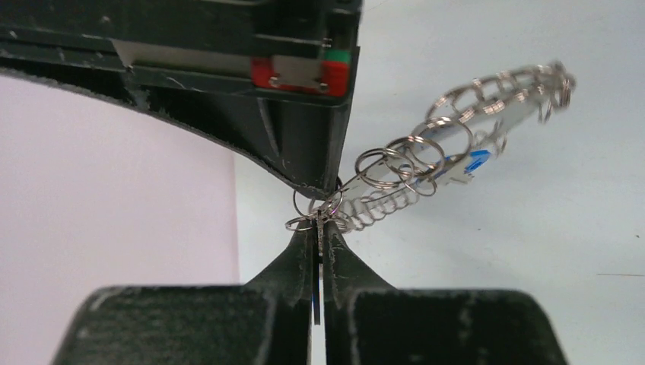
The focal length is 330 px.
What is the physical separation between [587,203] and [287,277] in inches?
10.91

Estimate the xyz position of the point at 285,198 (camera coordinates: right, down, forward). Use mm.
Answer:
(-69, 27, 579)

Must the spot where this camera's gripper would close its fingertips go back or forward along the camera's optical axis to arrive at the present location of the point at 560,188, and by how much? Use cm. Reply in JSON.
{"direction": "forward", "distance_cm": 11.8}

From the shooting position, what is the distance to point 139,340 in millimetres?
31

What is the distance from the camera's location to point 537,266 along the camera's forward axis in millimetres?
287

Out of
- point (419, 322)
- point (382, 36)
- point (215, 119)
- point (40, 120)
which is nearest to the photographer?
point (419, 322)

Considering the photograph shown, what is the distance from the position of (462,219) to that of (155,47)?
32.8cm

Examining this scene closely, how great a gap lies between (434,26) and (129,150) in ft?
1.764

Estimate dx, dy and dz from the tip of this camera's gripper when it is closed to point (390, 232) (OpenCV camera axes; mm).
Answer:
(84, 43, 259)

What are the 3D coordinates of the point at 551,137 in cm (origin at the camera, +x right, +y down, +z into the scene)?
(18.6, -3.8, 26.7)

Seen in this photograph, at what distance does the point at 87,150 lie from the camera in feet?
1.791

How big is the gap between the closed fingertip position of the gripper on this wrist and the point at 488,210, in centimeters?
22.9

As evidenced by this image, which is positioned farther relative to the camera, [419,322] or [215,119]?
[215,119]

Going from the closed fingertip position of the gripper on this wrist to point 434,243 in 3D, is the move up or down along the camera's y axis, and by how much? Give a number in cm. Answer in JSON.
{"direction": "down", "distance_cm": 4.8}

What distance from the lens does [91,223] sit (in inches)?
22.34

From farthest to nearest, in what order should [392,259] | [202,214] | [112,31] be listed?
[202,214], [392,259], [112,31]

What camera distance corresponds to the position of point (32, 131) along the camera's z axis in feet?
1.629

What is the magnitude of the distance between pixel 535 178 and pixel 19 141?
67.8 centimetres

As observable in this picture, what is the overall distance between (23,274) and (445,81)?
2.236 feet

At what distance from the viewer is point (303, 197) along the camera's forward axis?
0.541 m

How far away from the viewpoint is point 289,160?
0.128 metres

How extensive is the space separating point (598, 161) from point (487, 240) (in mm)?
114

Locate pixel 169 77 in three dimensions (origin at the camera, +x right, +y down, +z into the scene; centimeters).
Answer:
(-3.5, -2.3, 7.3)

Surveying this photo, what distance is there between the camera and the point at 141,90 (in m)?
0.093

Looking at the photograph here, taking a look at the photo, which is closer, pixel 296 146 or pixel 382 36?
pixel 296 146

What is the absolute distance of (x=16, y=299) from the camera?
0.520 m

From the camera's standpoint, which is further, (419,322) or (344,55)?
(344,55)
